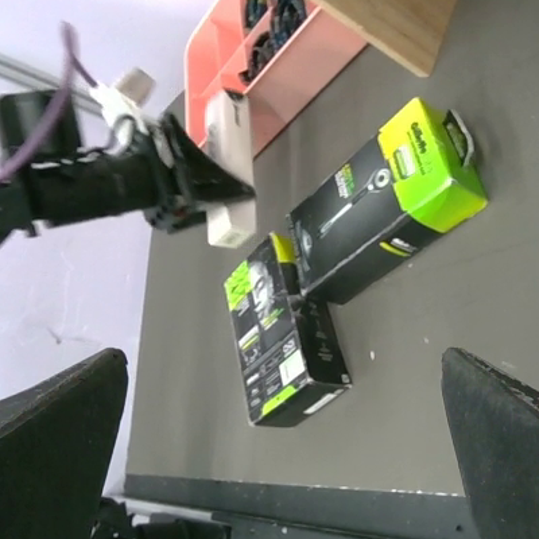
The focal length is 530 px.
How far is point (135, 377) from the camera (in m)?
0.91
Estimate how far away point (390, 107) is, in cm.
54.6
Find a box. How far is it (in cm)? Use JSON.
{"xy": [408, 186], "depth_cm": 43.0}
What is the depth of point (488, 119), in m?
0.45
